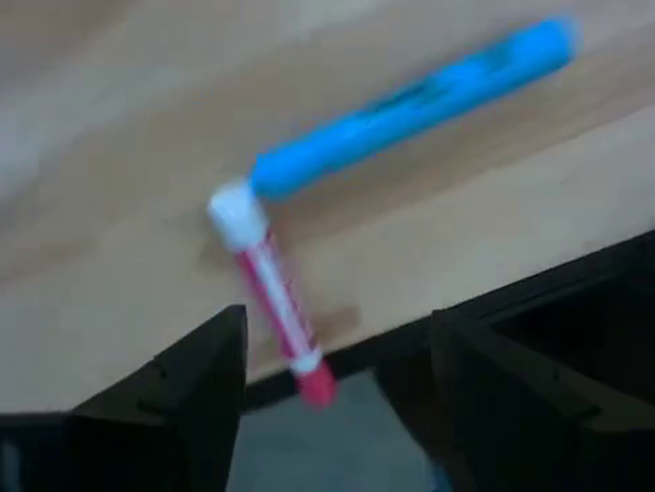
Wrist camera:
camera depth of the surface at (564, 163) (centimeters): 19.8
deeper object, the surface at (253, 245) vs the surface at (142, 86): surface at (253, 245)
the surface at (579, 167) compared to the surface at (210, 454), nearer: surface at (210, 454)
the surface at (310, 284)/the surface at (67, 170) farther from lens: surface at (310, 284)
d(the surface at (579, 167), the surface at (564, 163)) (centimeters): 0.8
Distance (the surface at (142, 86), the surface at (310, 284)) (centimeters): 10.7
